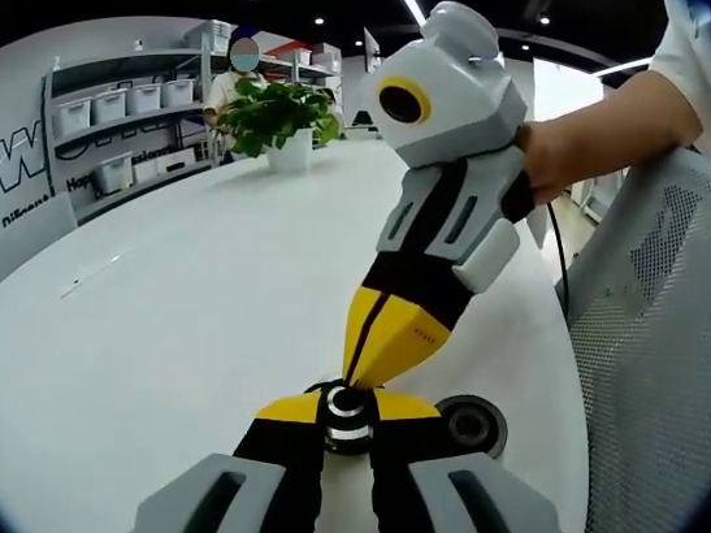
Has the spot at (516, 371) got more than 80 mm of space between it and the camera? yes
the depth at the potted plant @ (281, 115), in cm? 64.1
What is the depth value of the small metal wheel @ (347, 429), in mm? 112
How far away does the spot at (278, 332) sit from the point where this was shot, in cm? 19.0
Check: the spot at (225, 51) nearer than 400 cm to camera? yes
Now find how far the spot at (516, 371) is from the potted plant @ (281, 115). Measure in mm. 749
